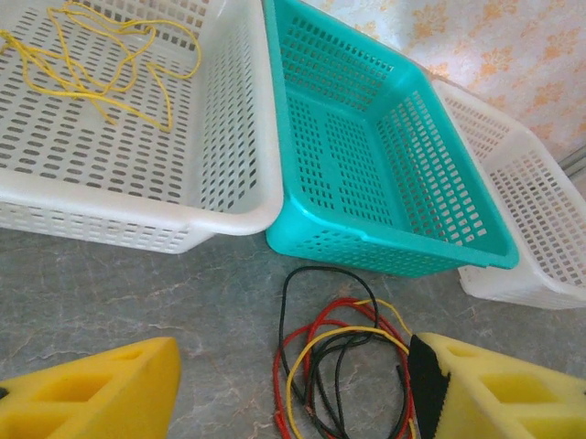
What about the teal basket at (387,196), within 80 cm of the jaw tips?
yes
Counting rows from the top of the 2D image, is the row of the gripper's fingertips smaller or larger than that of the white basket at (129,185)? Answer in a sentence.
The row number is larger for the gripper's fingertips.
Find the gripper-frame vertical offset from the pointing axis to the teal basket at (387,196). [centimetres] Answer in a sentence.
Shift 11.0 cm down.
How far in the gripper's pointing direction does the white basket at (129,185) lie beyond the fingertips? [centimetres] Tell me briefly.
Looks like 21.4 cm.
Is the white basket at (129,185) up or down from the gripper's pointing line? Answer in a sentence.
Shift down.
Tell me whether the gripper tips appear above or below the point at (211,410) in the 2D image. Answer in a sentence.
The gripper tips appear above the point at (211,410) in the 2D image.
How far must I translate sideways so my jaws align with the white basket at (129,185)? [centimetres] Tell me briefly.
13.9 cm left, more or less.
